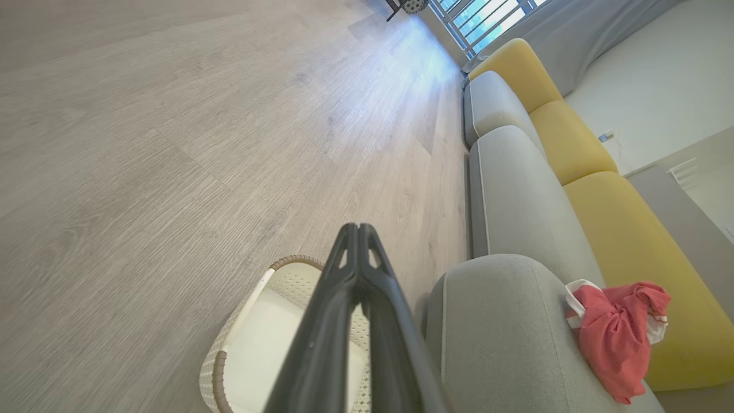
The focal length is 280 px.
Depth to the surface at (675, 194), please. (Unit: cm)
~152.8 cm
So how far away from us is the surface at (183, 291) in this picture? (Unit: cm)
~43.7 cm
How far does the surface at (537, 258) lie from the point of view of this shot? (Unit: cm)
~90.3 cm
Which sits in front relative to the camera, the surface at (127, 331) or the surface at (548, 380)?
The surface at (127, 331)
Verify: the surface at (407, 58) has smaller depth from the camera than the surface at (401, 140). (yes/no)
No
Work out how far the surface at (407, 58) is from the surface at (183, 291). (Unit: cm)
~198.1 cm
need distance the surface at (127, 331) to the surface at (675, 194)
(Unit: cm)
~243.4 cm
